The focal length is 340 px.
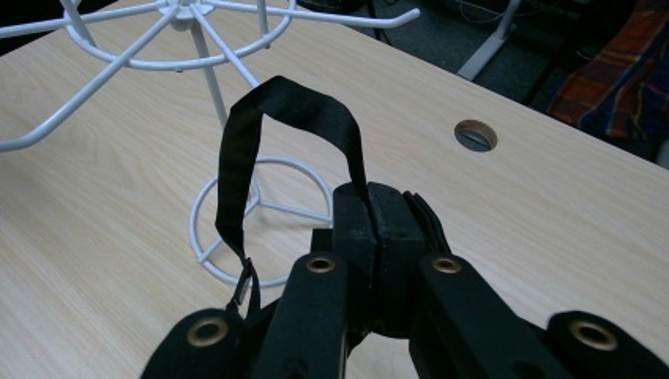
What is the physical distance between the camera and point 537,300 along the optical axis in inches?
11.56

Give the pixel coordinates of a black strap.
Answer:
(240,144)

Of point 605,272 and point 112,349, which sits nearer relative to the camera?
point 112,349

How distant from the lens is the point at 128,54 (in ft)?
0.492

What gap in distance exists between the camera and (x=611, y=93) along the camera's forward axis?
869 mm

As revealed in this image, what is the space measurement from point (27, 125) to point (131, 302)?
259 mm

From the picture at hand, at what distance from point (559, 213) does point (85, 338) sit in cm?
43.6

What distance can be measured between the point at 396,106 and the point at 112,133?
1.062ft

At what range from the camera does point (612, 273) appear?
310 mm

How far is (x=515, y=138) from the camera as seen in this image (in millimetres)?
393

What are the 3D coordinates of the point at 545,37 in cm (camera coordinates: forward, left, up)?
(155.3, -97.0, 70.1)

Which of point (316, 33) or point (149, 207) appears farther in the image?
point (316, 33)

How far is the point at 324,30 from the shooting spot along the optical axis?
0.486m

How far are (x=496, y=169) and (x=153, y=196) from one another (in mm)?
354

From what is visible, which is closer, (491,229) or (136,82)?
(491,229)

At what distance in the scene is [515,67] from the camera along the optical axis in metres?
1.437

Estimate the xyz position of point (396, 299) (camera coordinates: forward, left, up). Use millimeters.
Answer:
(82, -15, -26)

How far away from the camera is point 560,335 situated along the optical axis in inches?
2.23
